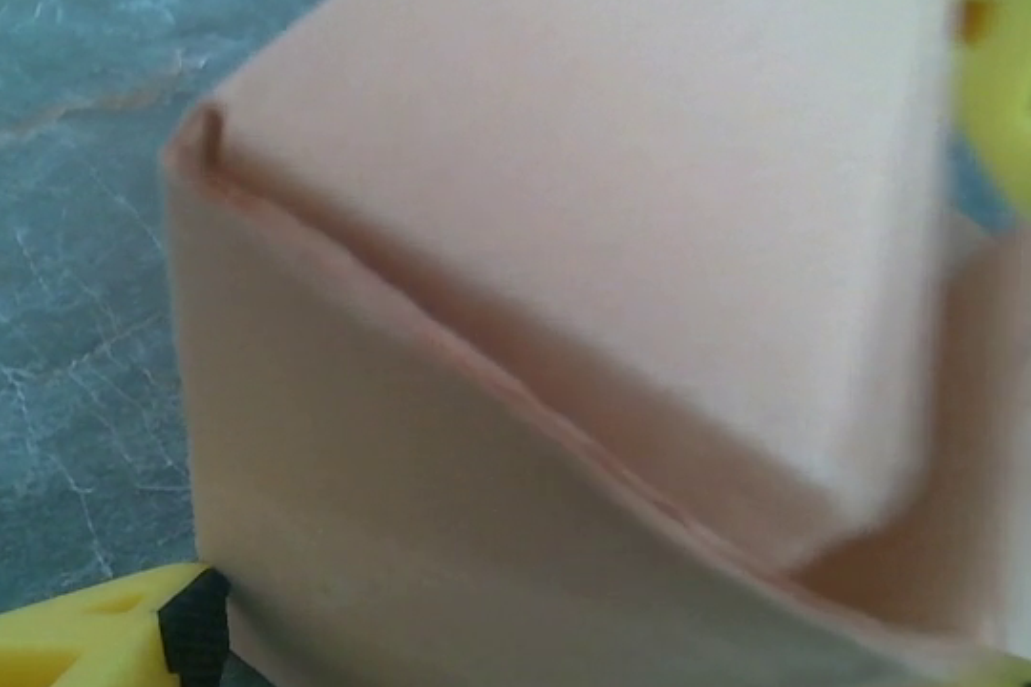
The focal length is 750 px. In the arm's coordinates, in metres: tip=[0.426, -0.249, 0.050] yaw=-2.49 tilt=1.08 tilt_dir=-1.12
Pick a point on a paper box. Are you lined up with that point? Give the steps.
Paper box: pixel (554, 342)
Where the gripper would land, going straight down: (439, 600)
Gap right in the image ≈ -0.012 m, ignoring height (the point only appears right of the landing spot because of the viewpoint)
Gap up in the image ≈ 0.001 m
Image right, in the arm's axes = (cos(yaw), sin(yaw)) = (cos(-2.49), sin(-2.49)) = (-0.795, -0.606)
Image up, in the arm's axes = (-sin(yaw), cos(yaw)) = (0.606, -0.795)
Move = gap right * image right + gap up * image up = -0.012 * (-0.795, -0.606) + 0.001 * (0.606, -0.795) = (0.010, 0.006) m
Goal = tip + move = (0.426, -0.249) + (0.010, 0.006) = (0.436, -0.243) m
Distance to move = sqrt(0.010^2 + 0.006^2) = 0.012 m
Lined up (within 0.02 m)? 0.012 < 0.02, so yes
